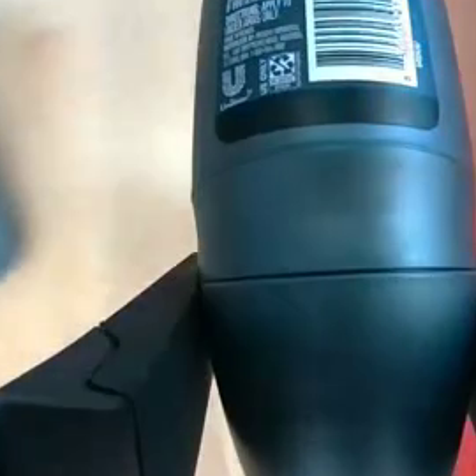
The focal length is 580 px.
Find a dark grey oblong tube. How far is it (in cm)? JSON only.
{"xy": [334, 198], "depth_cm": 7.7}
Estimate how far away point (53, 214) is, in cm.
18.8
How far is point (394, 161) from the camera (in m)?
0.079
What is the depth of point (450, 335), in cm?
8.1
